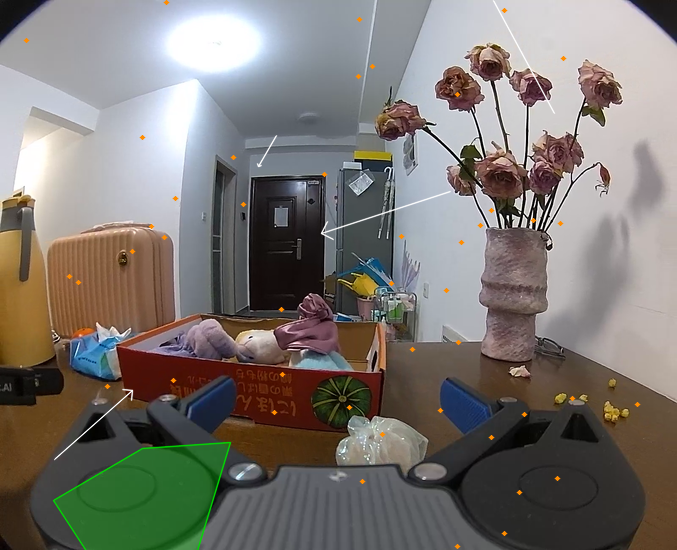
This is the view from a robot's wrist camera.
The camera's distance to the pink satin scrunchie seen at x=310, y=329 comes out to 0.34 m.
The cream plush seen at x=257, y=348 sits 0.40 m from the camera.
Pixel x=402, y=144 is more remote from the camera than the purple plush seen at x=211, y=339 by 2.11 m.
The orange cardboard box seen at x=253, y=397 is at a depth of 0.31 m.
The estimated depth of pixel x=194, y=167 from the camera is 2.66 m.
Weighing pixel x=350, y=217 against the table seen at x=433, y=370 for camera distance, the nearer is the table seen at x=433, y=370.
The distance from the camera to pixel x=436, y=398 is 0.38 m.
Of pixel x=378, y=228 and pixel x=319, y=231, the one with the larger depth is pixel x=319, y=231.
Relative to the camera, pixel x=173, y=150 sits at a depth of 2.40 m.
